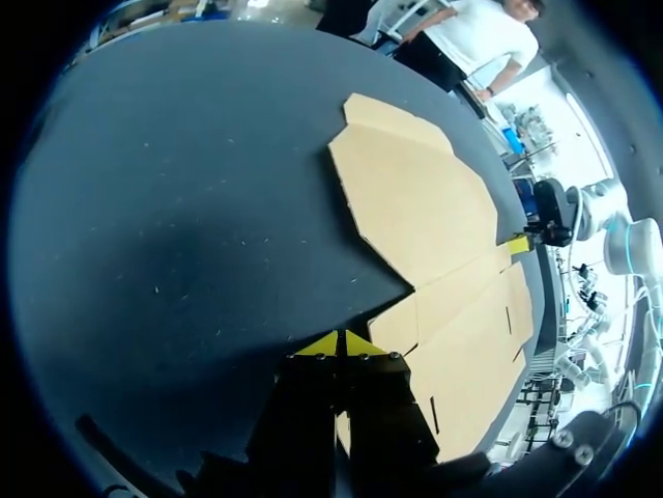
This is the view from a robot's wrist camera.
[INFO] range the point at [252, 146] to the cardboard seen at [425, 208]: 0.138 m.
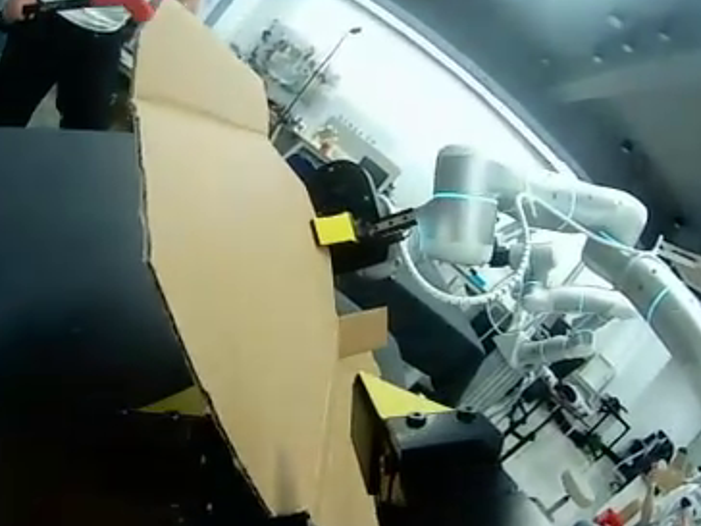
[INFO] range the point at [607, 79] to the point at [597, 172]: 1.677 m.
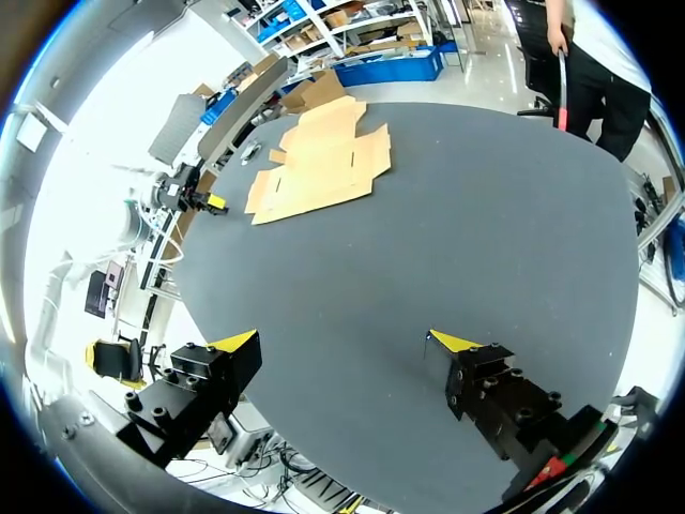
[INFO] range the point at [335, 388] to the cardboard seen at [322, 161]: 0.431 m.
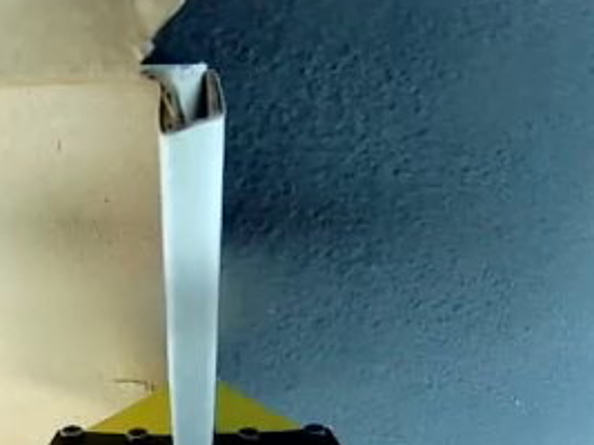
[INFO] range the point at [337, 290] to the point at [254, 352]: 0.026 m.
